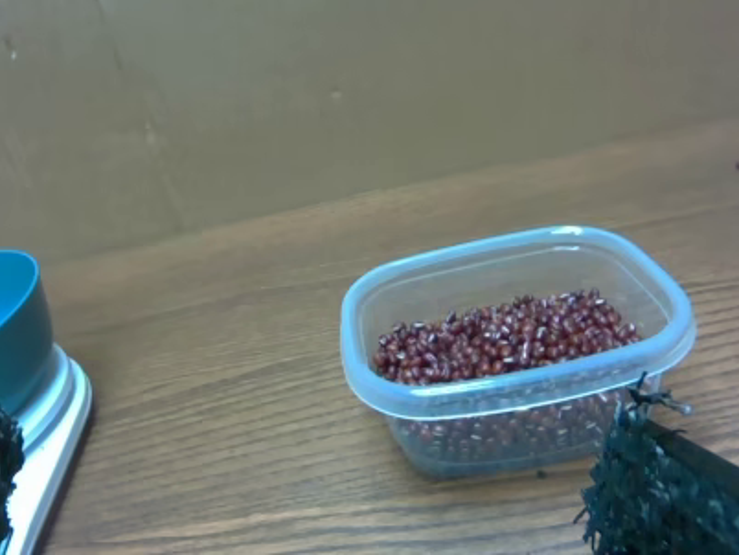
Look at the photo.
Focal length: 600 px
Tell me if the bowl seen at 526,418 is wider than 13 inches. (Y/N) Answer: N
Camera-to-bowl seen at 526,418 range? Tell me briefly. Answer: Approximately 10.3 inches.
